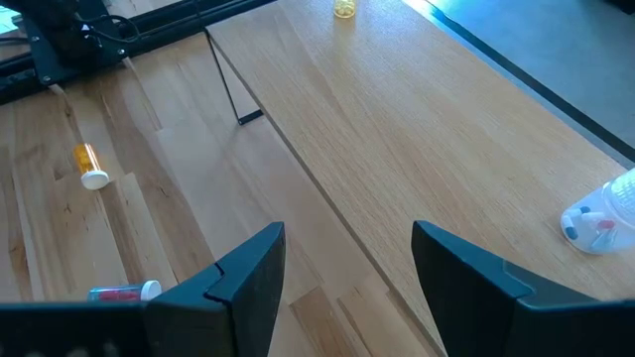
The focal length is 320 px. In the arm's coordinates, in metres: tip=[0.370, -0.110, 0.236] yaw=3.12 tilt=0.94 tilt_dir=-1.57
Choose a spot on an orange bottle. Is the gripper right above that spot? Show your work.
Orange bottle: at (88, 163)
Where the gripper would land: (342, 332)
Gap right in the image ≈ -0.306 m
Gap up in the image ≈ 0.182 m
Image right, in the arm's axes = (cos(yaw), sin(yaw)) = (cos(3.12), sin(3.12)) = (-1.000, 0.022)
Image up, in the arm's axes = (-sin(yaw), cos(yaw)) = (-0.022, -1.000)
Move = gap right · image right + gap up · image up = -0.306 · (-1.000, 0.022) + 0.182 · (-0.022, -1.000) = (0.302, -0.189) m
Goal = tip + move = (0.370, -0.110) + (0.302, -0.189) = (0.672, -0.299) m
Length of the move = √(0.302² + (-0.189)²) = 0.356 m
Lined up (within 0.02 m)? 0.356 ≥ 0.02, so no
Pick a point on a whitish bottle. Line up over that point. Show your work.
Whitish bottle: at (602, 218)
Where the gripper would land: (342, 332)
Gap right in the image ≈ 0.149 m
Gap up in the image ≈ 0.038 m
Image right, in the arm's axes = (cos(yaw), sin(yaw)) = (cos(3.12), sin(3.12)) = (-1.000, 0.022)
Image up, in the arm's axes = (-sin(yaw), cos(yaw)) = (-0.022, -1.000)
Move = gap right · image right + gap up · image up = 0.149 · (-1.000, 0.022) + 0.038 · (-0.022, -1.000) = (-0.150, -0.035) m
Goal = tip + move = (0.370, -0.110) + (-0.150, -0.035) = (0.220, -0.145) m
Length of the move = √((-0.150)² + (-0.035)²) = 0.154 m
Lined up already (within 0.02 m)? 0.154 ≥ 0.02, so no
